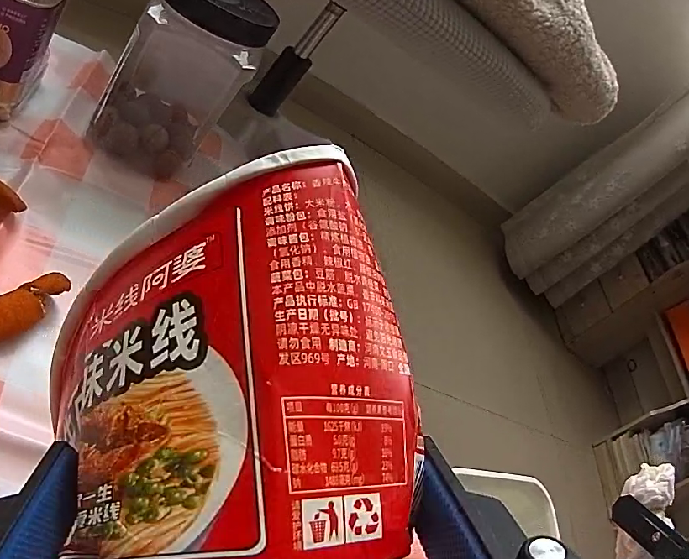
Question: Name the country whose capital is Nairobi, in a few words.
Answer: Kenya

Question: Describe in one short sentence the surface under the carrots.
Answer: They are on a table covered with a checked cloth.

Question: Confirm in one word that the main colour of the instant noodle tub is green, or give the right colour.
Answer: Red

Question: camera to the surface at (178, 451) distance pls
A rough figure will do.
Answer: Around 8 centimetres.

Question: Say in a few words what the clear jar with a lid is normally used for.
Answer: storing food or small items

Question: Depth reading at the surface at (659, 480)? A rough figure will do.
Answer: Around 26 centimetres.

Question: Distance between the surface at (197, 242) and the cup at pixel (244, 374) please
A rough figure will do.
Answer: Around 3 centimetres.

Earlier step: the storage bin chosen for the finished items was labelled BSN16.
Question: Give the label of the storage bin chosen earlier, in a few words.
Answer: BSN16

